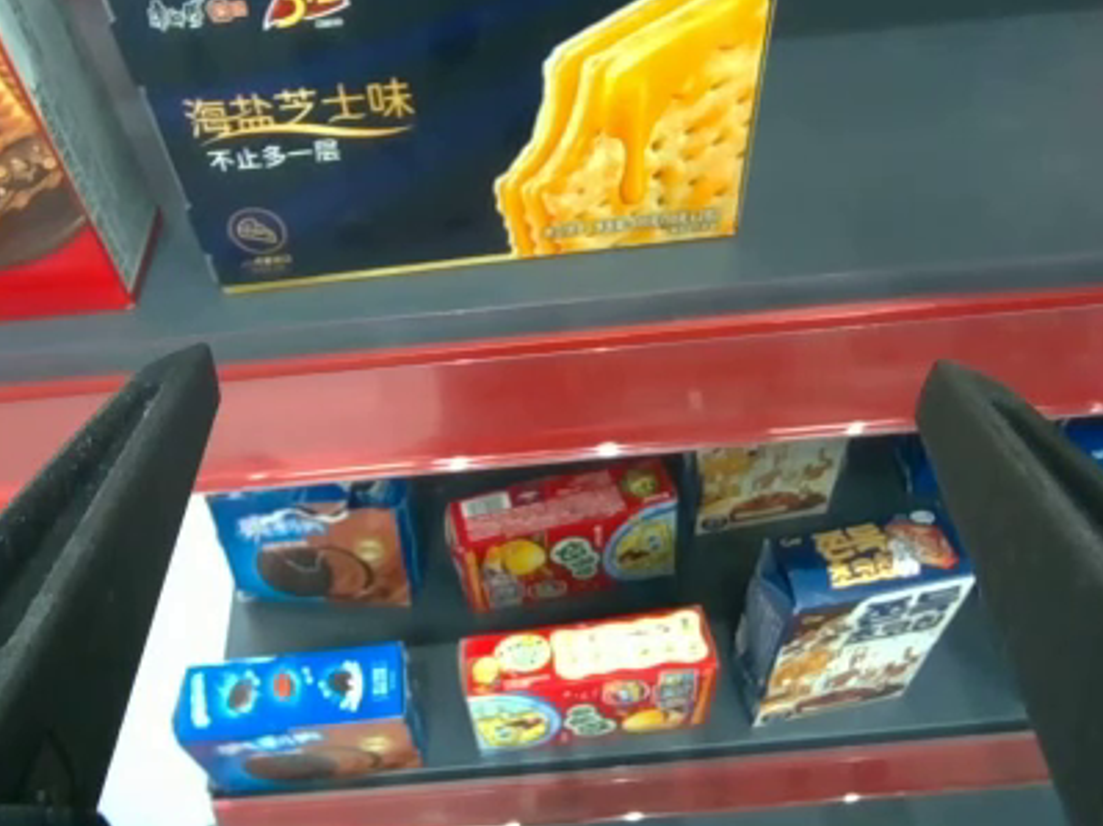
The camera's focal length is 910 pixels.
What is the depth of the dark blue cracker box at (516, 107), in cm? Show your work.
Actual size ≈ 15.4 cm
Endpoints: (147, 107), (756, 107)
Size in the image = 756 - 147 = 609 px
Distance = focal length · actual size / size in the image = 910 · 15.4 / 609 = 23.0 cm
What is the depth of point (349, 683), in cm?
49.7
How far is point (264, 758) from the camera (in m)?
0.508
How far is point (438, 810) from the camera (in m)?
0.549
